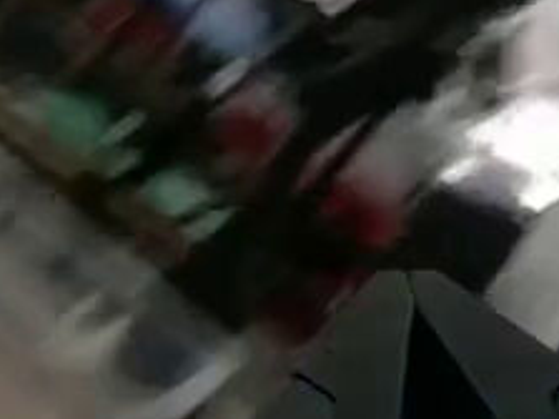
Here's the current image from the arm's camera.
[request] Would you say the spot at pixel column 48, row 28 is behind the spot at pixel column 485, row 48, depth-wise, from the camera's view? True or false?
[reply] True.
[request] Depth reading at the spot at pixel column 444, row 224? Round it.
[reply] 5.3 m.
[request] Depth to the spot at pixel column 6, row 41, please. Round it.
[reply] 5.4 m.
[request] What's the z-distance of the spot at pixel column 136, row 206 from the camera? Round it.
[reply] 1.8 m.
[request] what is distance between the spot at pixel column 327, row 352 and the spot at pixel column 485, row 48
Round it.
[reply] 0.4 m.
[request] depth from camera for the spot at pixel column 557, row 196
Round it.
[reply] 5.5 m.
